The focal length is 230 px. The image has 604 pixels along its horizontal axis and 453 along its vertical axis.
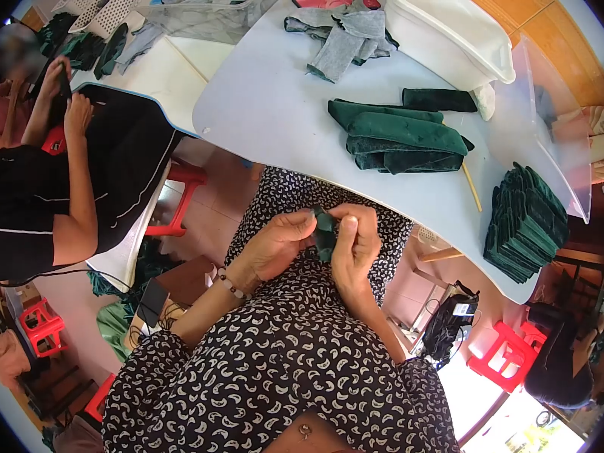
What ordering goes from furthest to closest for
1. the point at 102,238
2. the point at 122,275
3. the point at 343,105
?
the point at 122,275, the point at 102,238, the point at 343,105

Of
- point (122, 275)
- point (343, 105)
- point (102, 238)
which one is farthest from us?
point (122, 275)

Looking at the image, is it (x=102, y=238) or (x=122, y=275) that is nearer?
(x=102, y=238)

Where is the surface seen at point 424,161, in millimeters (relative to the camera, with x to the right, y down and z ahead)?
(178, -94, 297)

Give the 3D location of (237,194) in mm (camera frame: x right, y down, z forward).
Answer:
(-278, -136, 967)

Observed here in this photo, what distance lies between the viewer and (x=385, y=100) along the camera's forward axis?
0.304m

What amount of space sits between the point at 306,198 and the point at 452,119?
0.375 m

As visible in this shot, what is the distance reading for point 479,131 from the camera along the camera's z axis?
313 mm

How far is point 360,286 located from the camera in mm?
309

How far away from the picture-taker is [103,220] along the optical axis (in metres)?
0.433

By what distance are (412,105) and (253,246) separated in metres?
0.315

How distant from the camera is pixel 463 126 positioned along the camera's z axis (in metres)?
0.313

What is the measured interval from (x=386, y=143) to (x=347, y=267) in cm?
17.0

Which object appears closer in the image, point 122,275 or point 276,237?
point 276,237

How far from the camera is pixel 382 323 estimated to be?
0.343m

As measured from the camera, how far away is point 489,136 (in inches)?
12.37

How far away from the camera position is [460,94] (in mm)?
295

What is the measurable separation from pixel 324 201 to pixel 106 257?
0.758 m

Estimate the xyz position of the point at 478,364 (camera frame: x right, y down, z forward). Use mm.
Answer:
(1148, 913, 976)

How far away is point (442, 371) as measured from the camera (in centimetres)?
107.7

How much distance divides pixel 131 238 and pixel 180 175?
1.131ft

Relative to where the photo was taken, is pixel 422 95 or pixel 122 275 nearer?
pixel 422 95

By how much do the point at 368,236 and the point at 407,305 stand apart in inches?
39.31
